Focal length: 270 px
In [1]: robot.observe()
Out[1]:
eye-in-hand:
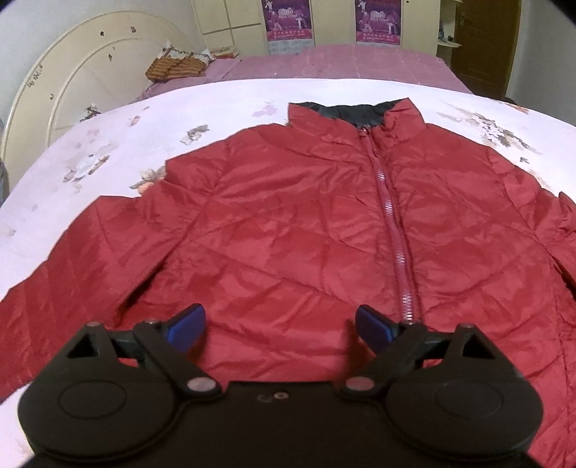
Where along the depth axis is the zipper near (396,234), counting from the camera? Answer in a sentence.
The image puts the zipper near (396,234) at a depth of 20.9 centimeters.
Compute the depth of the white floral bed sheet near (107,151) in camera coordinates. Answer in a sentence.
Along the camera's viewing axis, the white floral bed sheet near (107,151) is 39.3 centimeters out.
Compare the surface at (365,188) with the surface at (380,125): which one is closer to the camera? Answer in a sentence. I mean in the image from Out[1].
Of the surface at (365,188) and the surface at (380,125), the one in front from the camera's view is the surface at (365,188).
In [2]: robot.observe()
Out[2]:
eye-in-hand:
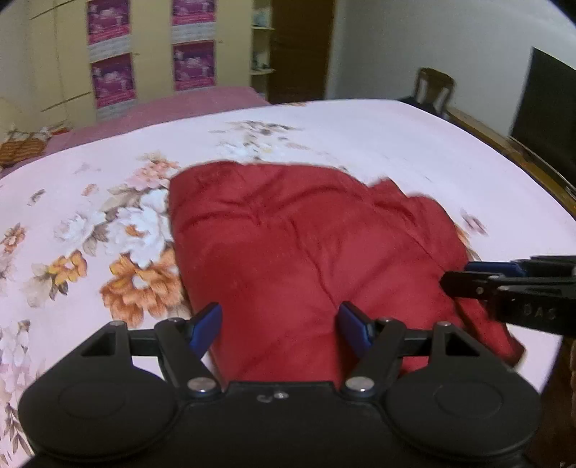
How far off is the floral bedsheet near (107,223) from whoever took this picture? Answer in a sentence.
Relative to the camera, the floral bedsheet near (107,223) sits at a depth of 30.2 centimeters.
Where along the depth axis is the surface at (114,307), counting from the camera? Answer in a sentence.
The scene depth at the surface at (114,307) is 21.6 centimeters.
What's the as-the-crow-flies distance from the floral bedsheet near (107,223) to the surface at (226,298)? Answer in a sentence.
The surface at (226,298) lies at a distance from the floral bedsheet near (107,223) of about 25.2 centimeters.
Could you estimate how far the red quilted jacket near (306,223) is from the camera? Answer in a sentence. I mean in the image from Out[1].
As far as I can tell, the red quilted jacket near (306,223) is 22.3 centimeters from the camera.
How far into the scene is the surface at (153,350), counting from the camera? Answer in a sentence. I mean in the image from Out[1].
As far as I can tell, the surface at (153,350) is 7.4 centimeters from the camera.
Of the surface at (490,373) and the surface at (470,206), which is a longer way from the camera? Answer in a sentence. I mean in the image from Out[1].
Looking at the surface at (490,373) and the surface at (470,206), the one further back is the surface at (470,206).
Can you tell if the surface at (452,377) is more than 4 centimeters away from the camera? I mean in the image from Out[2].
yes
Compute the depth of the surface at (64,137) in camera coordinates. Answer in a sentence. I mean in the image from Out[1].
In camera coordinates, the surface at (64,137) has a depth of 51.7 centimeters.
